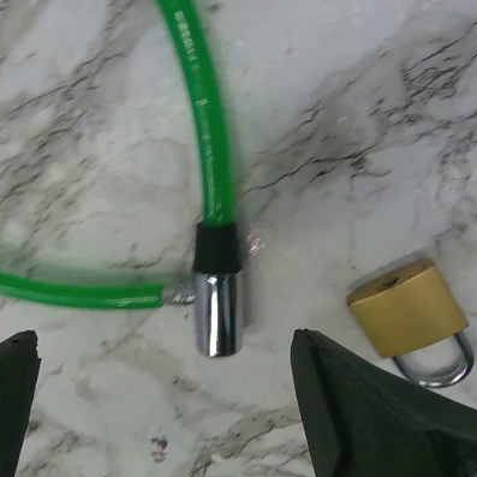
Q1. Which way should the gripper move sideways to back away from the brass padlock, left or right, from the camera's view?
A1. Left.

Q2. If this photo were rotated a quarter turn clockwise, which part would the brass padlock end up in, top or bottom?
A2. Bottom.

